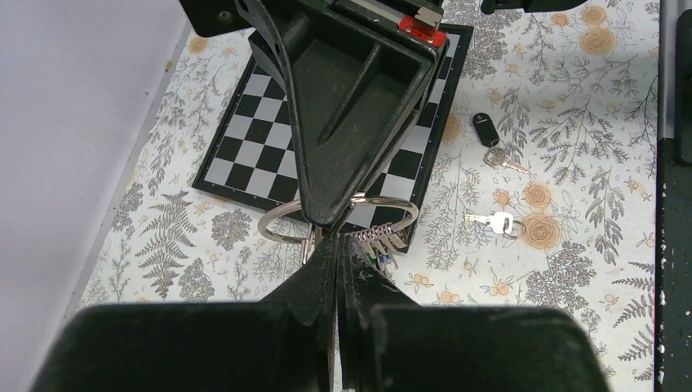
<question>Is the gripper more to the left than the checkerboard at [246, 173] is?</question>
<answer>No</answer>
<question>Is the gripper more to the left than the silver key at [500, 220] is?</question>
<answer>Yes</answer>
<question>please estimate depth for the checkerboard at [246, 173]
Answer in a sentence.</question>
<answer>The picture puts the checkerboard at [246, 173] at a depth of 48.2cm.</answer>
<question>How far in front of the tool tip does the silver key at [500, 220] sit along the approach axis, ignoring sideways offset? Answer in a sentence.</question>
<answer>To be level with the silver key at [500, 220], the gripper must still advance 15.9cm.</answer>
